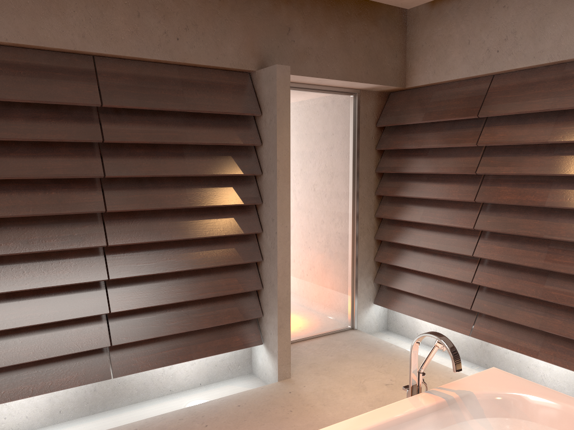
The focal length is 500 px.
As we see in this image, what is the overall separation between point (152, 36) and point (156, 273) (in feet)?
4.46

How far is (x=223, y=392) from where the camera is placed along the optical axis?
3.21m

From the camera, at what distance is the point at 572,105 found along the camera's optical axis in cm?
280

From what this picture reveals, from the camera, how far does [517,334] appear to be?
323 cm

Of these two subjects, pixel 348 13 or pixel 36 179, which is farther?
pixel 348 13

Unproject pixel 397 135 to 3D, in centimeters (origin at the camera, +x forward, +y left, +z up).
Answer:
(402, -90, 65)

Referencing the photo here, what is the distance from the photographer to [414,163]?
386cm

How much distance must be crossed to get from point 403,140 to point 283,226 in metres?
1.41

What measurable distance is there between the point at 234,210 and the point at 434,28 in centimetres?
202

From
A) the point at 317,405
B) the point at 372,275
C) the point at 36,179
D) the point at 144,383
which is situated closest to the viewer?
the point at 36,179

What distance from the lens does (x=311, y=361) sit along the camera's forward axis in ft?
11.6

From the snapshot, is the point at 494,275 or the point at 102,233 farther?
the point at 494,275

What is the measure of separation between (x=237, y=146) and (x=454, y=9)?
184 centimetres

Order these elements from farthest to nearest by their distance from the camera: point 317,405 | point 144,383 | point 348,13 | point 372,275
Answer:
point 372,275
point 348,13
point 144,383
point 317,405

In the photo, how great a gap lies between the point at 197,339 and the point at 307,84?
2005 millimetres

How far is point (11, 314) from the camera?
8.29 feet

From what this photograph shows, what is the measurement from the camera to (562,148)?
2.95 m

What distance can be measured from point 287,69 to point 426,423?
6.98 ft

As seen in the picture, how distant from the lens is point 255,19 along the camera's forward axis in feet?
10.4

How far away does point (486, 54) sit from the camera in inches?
131

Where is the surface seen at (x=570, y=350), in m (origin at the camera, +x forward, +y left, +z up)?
(2.94, -1.68, -0.80)

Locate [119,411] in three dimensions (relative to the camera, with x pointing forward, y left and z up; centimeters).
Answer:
(296, 100, -117)

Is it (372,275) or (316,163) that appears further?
(372,275)
